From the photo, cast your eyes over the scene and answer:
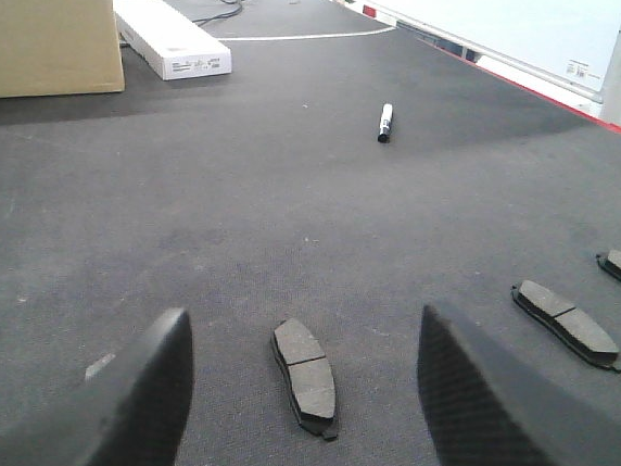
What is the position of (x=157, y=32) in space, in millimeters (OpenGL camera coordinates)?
(-327, 431, -1133)

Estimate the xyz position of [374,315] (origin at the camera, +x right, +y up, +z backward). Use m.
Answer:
(0.058, -0.075, -0.494)

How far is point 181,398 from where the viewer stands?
0.370 feet

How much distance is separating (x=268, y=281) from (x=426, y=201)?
256 mm

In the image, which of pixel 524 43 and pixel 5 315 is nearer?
pixel 5 315

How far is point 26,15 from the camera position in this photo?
2.731 feet

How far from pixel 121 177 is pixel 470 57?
3.039 feet

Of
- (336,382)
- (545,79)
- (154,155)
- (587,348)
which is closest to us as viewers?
(336,382)

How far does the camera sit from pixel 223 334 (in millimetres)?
465

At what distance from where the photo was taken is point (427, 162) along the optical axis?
77.3 cm

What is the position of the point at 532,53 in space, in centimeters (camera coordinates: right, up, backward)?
(45.4, 36.7, -109.4)

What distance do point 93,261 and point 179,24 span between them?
0.83 metres

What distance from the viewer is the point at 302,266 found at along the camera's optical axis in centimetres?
54.9

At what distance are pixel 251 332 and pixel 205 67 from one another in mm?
724

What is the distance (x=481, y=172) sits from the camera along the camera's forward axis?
29.79 inches

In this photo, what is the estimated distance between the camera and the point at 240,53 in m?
1.20

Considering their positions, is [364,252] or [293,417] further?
[364,252]

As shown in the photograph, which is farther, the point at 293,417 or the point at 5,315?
the point at 5,315

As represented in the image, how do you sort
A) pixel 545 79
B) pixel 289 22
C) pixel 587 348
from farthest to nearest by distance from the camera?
pixel 289 22 > pixel 545 79 > pixel 587 348

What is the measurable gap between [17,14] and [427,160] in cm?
67.2

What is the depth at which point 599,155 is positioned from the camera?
2.683 feet

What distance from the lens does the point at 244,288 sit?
516 millimetres

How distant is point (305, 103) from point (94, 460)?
3.033 ft
